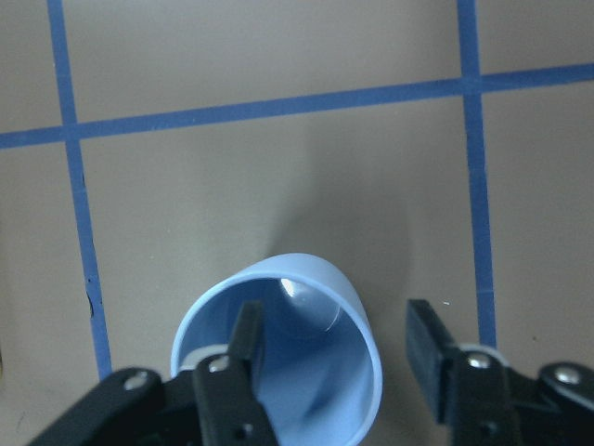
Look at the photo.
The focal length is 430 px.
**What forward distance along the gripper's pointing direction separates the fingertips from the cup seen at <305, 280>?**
18mm

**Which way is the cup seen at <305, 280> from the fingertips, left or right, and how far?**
left: 11mm

